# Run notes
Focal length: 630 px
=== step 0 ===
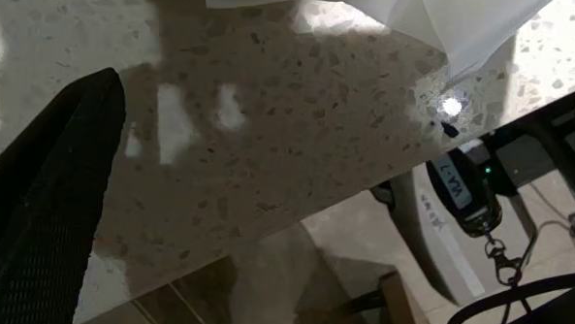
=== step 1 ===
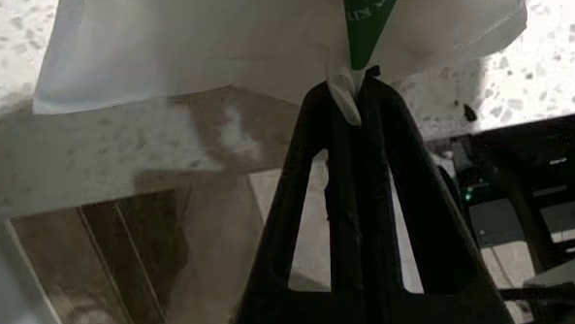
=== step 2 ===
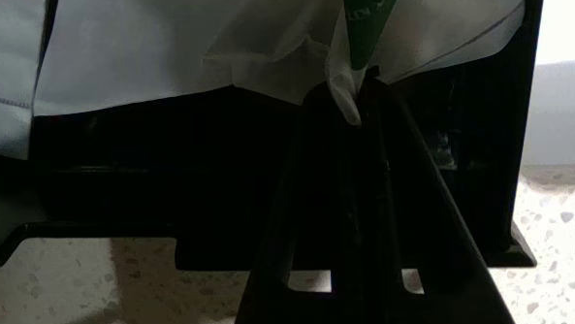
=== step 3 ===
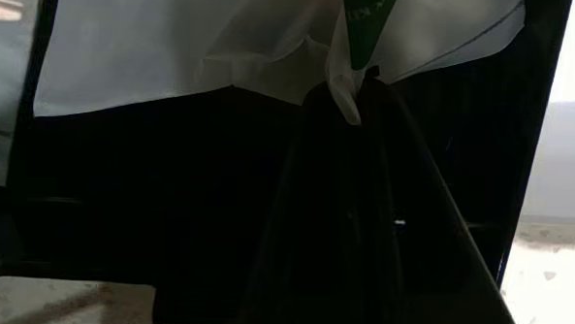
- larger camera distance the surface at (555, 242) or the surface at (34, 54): the surface at (555, 242)
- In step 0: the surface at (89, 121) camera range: 113 millimetres
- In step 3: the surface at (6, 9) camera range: 150 millimetres
